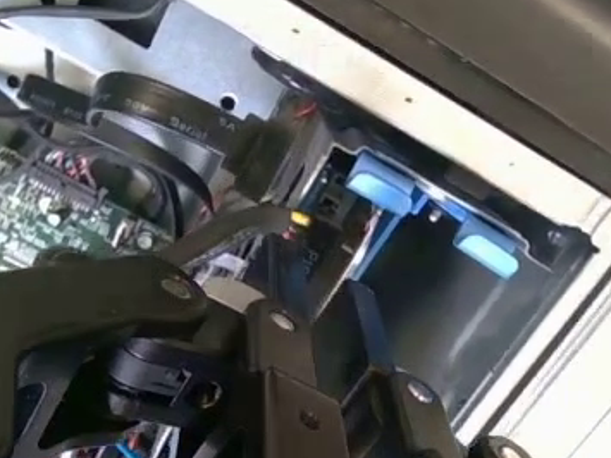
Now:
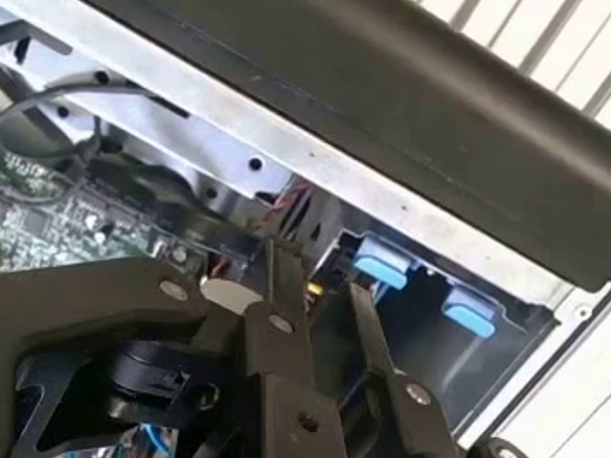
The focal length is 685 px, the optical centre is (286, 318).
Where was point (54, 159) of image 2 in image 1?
[2, 130]
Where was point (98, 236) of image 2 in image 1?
[53, 221]
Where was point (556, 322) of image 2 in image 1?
[593, 250]
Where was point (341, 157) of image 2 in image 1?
[333, 34]
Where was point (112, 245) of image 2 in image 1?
[69, 231]
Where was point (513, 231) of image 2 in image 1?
[543, 130]
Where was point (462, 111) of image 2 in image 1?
out of view
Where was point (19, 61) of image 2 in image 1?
out of view
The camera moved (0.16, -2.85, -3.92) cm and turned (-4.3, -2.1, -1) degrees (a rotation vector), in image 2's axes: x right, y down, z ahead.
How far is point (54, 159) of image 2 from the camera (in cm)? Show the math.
Match in image 1: (2, 130)
Lens distortion: small
With the camera's turn undone = (2, 130) rotated by (4.3, 2.1, 1) degrees = (28, 72)
Disparity in y = 72 - 159 = -87 px
Pixels from centre = 72 - 318 = -246 px
Depth = (focal length * move down - pixels from centre * move ahead) / disparity = (685 * (-2.85) - (-246) * (-3.92)) / (-87) = (-1952.25 - 964.32) / (-87) = -2916.57 / (-87) = 33.5 cm
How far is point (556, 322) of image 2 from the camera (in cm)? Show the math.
Match in image 1: (593, 250)
Lens distortion: small
With the camera's turn undone = (593, 250) rotated by (4.3, 2.1, 1) degrees = (629, 202)
Disparity in y = 202 - 322 = -120 px
Pixels from centre = 202 - 318 = -116 px
Depth = (focal length * move down - pixels from centre * move ahead) / disparity = (685 * (-2.85) - (-116) * (-3.92)) / (-120) = (-1952.25 - 454.72) / (-120) = -2406.97 / (-120) = 20.1 cm
